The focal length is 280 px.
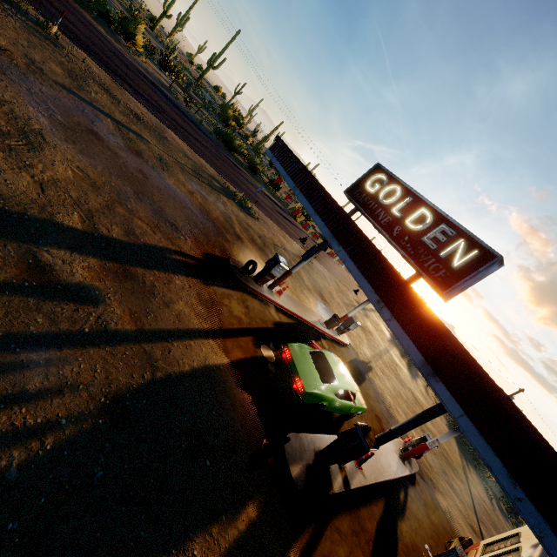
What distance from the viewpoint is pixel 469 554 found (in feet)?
34.3

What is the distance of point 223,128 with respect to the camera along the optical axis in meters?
36.7

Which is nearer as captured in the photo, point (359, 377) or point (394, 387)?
point (359, 377)

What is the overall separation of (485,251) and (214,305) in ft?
24.7

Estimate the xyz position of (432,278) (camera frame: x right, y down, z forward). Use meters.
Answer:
(3.99, 0.01, 7.20)

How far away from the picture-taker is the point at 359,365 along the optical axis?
18.0m

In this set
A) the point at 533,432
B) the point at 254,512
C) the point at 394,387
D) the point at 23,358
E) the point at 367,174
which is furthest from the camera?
the point at 394,387

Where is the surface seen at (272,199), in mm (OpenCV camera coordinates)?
(-649, -9032, 31938)

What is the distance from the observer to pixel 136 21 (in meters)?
30.6

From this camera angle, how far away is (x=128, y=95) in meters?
14.8

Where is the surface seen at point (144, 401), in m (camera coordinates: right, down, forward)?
(-2.38, 2.18, 4.94)

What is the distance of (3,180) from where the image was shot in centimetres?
556

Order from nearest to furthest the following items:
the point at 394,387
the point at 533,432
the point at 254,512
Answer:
the point at 533,432, the point at 254,512, the point at 394,387

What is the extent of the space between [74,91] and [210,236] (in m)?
7.14

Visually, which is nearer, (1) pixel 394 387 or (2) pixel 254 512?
(2) pixel 254 512

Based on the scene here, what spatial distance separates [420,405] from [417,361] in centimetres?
2478

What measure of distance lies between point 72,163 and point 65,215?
2.43 meters

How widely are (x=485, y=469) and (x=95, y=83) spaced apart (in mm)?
45290

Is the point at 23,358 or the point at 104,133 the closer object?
the point at 23,358

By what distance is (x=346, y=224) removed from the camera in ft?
22.8

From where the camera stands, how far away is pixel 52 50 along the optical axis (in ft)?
36.2

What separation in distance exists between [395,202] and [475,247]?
282 cm

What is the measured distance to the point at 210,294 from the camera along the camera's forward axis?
9109 millimetres
